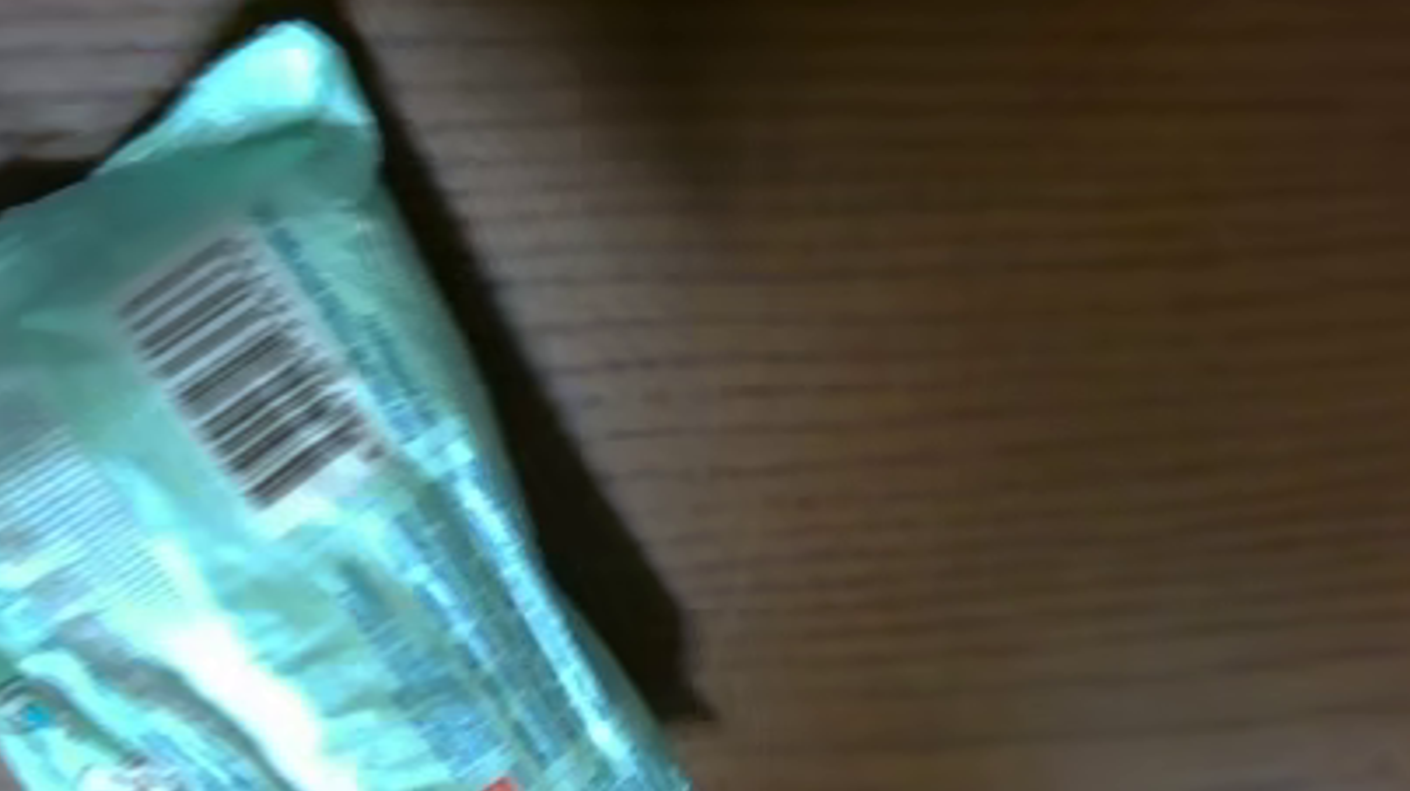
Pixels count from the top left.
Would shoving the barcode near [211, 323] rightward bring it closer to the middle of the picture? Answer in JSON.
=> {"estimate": "yes"}
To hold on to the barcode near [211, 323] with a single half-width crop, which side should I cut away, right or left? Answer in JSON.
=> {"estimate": "right"}
